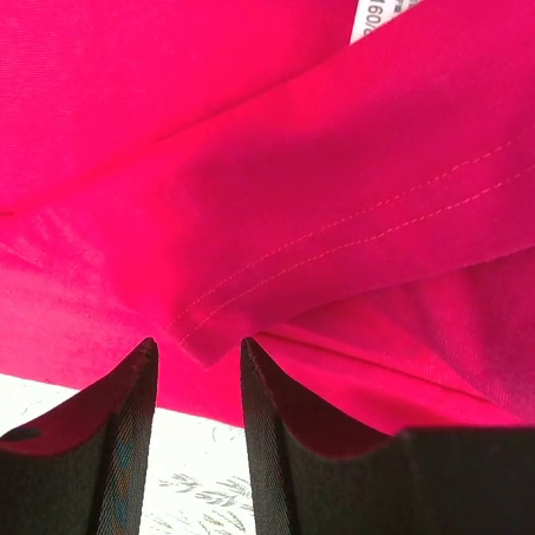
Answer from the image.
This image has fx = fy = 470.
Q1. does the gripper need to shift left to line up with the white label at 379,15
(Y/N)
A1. N.

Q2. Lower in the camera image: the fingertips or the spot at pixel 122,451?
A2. The spot at pixel 122,451.

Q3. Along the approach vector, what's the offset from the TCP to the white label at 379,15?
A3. 3.2 cm.

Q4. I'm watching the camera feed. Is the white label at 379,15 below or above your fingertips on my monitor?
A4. Above.

